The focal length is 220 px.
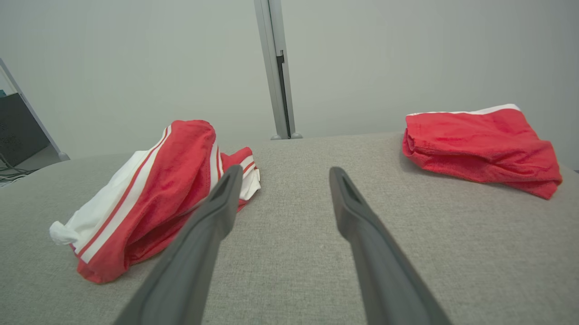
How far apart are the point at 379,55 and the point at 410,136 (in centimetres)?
38.9

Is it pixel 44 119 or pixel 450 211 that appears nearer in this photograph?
pixel 450 211

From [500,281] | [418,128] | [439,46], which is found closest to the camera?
[500,281]

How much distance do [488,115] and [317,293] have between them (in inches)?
14.25

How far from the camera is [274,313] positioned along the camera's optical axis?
16.5 centimetres

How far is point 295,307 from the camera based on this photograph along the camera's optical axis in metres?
0.167

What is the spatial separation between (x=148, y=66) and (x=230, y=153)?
50.5cm

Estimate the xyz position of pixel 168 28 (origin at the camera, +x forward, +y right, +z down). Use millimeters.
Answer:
(605, -332, -367)

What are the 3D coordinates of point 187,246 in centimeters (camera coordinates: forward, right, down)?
(6.4, -2.9, 2.6)

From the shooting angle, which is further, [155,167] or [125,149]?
[125,149]

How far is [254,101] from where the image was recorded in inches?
26.94

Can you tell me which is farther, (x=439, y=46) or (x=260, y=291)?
(x=439, y=46)

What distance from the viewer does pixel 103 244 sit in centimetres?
18.9

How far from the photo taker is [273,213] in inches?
9.81

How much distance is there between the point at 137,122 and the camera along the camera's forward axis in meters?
0.781

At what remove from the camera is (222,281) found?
0.625ft

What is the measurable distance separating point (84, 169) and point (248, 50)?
48.0 cm

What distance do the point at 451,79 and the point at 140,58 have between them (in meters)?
0.898

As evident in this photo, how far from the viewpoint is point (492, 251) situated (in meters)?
0.183

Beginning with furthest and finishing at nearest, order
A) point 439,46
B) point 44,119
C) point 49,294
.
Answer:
point 44,119 > point 439,46 > point 49,294

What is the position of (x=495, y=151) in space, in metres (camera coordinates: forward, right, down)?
(0.235, 0.231, -0.009)

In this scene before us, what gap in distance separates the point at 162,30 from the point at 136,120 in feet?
1.109

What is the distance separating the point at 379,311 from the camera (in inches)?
2.22
